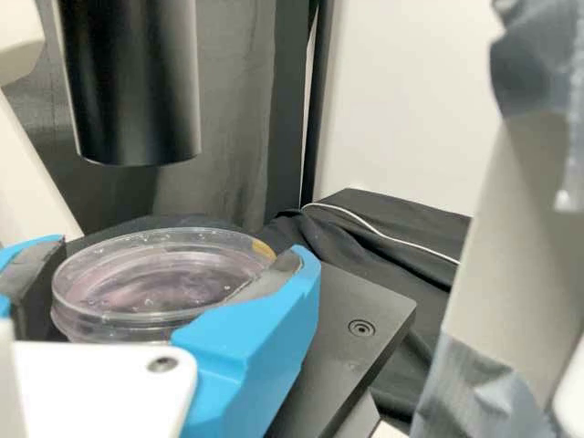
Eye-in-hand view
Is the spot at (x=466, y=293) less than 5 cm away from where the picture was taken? no
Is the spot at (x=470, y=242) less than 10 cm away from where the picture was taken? yes
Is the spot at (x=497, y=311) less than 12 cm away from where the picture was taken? yes
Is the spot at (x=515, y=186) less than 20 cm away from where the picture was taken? yes
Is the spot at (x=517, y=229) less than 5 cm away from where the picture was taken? no
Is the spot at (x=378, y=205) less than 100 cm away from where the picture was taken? yes
